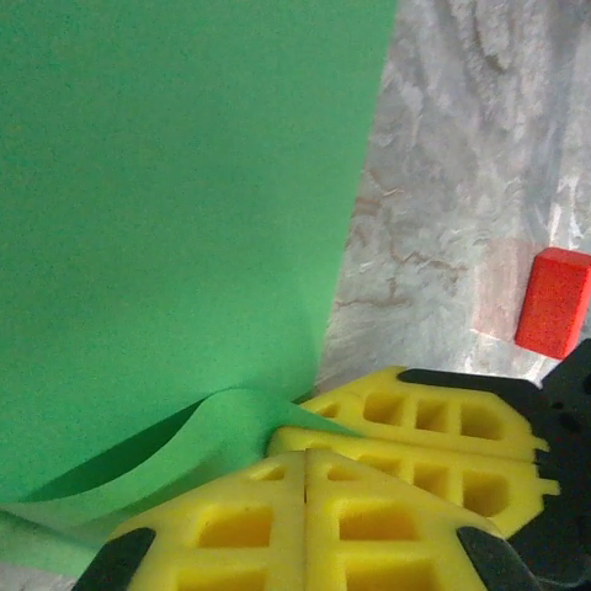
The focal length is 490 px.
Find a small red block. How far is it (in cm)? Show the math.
Pixel: (557, 302)
Endpoints: (541, 354), (570, 250)
Size in pixels = √((570 − 541)² + (354 − 250)²) = 108 px
Physical size ≈ 6.5 cm
Depth = focal length × physical size / size in pixels = 490 × 6.5 / 108 = 29.5 cm
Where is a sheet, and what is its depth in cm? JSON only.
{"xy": [118, 222], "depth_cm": 8.1}
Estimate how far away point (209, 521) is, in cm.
7.1
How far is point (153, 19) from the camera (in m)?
0.075
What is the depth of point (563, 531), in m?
0.098
